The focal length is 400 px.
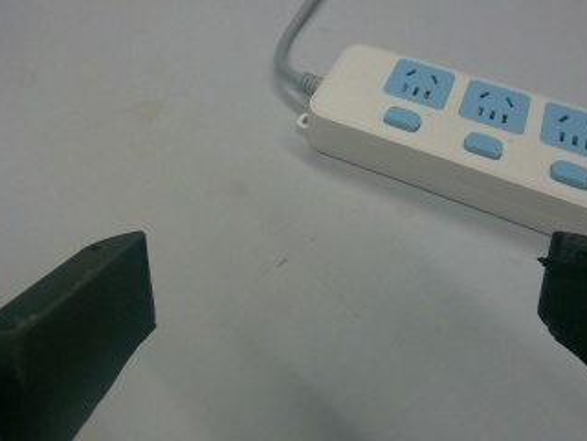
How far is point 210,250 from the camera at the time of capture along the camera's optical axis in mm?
198

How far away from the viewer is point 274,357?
6.68 inches

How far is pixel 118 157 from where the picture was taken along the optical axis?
9.17 inches

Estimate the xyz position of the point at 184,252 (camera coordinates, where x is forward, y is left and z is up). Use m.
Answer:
(0.198, 0.053, -0.016)

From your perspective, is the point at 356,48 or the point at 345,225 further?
the point at 356,48

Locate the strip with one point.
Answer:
(481, 138)

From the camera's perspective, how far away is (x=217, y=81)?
0.881ft

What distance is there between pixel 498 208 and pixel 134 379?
0.188 meters

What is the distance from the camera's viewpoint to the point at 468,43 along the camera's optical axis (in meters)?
0.291

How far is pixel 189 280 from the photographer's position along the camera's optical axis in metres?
0.190

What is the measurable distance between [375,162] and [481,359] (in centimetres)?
10.9

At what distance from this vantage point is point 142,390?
0.164 metres

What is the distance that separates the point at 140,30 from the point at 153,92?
0.074m

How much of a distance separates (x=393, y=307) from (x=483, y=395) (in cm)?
5.0

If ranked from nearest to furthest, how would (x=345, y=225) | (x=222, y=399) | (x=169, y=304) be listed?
(x=222, y=399) < (x=169, y=304) < (x=345, y=225)

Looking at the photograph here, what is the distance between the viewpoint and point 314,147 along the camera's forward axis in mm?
231

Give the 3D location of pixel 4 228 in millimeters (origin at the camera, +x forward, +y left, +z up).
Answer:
(207, 146, -4)

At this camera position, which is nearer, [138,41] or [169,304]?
[169,304]
